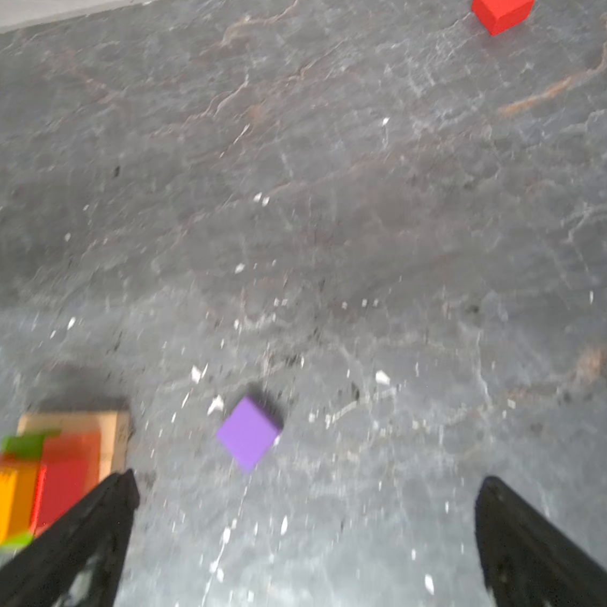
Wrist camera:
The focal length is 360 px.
### If a divider were set up midway between the purple cube at 250,433 and the red cube at 502,3, which compartment would the purple cube at 250,433 end up in, from the camera's view: left or right?
Left.

### In which direction, leftward or rightward from the camera, would a sideways sweep of the purple cube at 250,433 bring it into contact with the red cube at 502,3?
Rightward.

